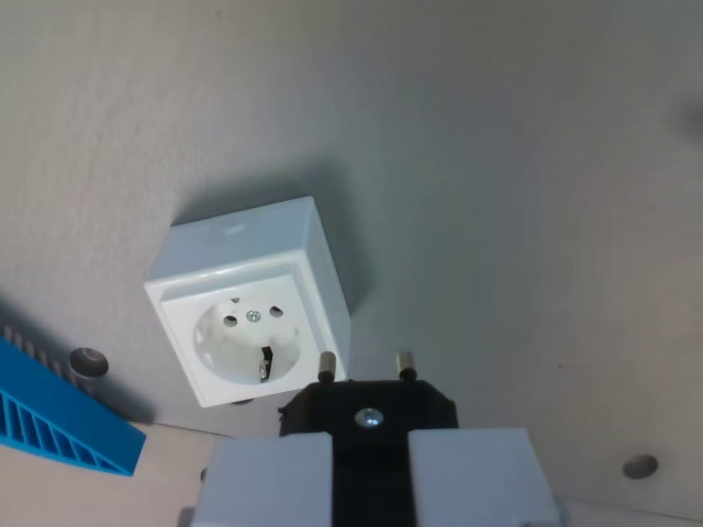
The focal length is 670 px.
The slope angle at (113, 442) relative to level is 89°.
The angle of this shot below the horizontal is 61°.
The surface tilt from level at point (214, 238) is 87°.
